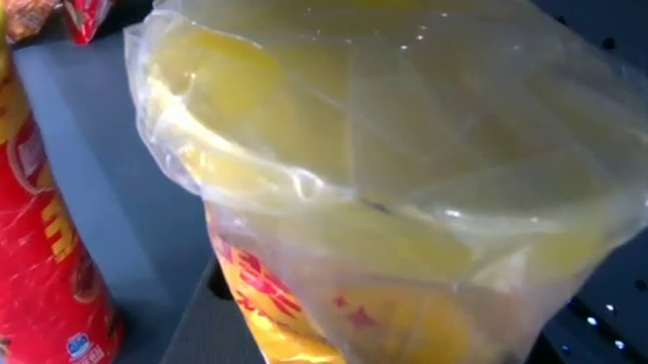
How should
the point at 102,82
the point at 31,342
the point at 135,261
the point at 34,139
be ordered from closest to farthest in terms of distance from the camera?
1. the point at 34,139
2. the point at 31,342
3. the point at 135,261
4. the point at 102,82

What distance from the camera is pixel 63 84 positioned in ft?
1.51

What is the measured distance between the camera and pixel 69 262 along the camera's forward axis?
0.19 metres

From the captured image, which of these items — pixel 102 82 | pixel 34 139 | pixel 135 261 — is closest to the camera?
pixel 34 139

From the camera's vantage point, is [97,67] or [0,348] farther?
[97,67]

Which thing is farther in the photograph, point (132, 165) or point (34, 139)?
point (132, 165)

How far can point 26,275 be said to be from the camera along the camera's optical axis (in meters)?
0.17

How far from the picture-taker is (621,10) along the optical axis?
0.19 meters

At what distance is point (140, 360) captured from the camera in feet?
0.87

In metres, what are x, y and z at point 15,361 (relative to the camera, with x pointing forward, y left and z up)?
(0.211, 0.153, -0.090)

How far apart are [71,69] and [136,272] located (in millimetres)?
297

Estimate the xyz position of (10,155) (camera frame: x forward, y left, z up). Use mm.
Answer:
(146, 108, 9)

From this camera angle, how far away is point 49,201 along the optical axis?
17.0 cm

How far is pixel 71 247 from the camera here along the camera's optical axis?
19.2 cm

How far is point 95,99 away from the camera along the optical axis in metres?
0.45

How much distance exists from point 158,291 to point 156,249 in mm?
37

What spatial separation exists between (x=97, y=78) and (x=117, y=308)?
0.30 m

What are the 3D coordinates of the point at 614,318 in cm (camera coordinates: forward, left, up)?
(24.9, -15.7, -7.4)

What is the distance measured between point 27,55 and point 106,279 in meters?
0.34

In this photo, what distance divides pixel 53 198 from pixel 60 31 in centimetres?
46.0

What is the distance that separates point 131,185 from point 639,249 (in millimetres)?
352

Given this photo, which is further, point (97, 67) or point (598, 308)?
point (97, 67)

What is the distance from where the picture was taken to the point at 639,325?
0.24 metres
